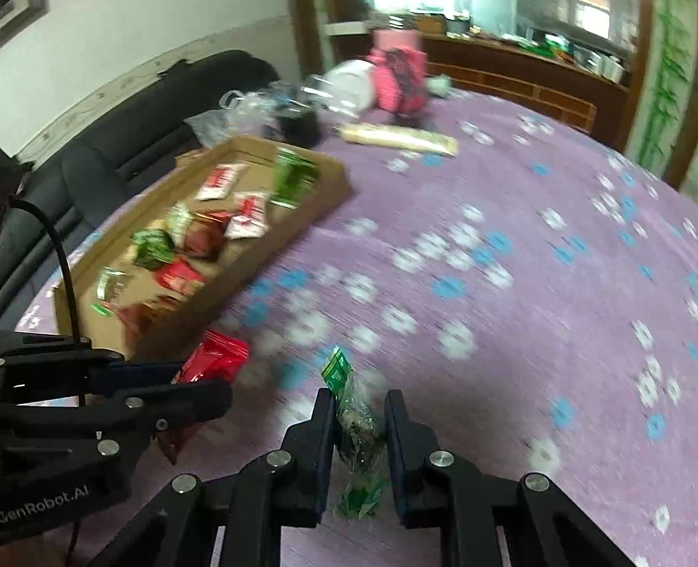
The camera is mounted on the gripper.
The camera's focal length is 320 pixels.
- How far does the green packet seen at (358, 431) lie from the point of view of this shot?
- 101mm
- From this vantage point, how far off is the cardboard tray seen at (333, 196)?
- 281mm
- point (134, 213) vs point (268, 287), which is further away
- point (134, 213)
